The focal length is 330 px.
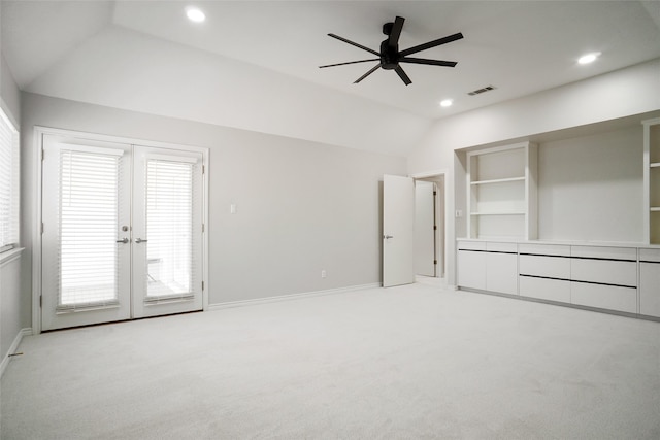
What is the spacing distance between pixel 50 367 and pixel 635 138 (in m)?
6.70

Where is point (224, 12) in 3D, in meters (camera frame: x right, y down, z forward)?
(-0.90, -1.76, 2.83)

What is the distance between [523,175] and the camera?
17.4 feet

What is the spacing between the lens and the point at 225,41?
10.8ft

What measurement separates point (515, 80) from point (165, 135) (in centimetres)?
442

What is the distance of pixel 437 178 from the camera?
23.6 feet

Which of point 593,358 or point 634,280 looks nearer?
point 593,358

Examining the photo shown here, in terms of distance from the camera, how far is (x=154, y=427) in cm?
181

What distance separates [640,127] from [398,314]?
3.90 m

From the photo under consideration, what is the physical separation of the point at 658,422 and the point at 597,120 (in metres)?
3.54

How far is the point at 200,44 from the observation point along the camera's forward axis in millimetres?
3350

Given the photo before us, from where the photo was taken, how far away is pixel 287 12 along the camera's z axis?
2.82 meters

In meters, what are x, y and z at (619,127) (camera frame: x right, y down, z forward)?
(3.74, -1.20, 4.29)

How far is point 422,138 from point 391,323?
3.78 meters

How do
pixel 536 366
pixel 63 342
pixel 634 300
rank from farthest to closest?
pixel 634 300, pixel 63 342, pixel 536 366

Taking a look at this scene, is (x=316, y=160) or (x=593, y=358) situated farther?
(x=316, y=160)

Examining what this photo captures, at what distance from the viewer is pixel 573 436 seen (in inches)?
67.9

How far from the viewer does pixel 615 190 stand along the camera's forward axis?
443cm

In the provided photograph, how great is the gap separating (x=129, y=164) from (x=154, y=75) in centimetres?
103

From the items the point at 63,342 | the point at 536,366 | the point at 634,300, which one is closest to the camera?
the point at 536,366

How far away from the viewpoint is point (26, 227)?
3279mm

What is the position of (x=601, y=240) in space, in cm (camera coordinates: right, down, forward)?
(368, 28, 450)
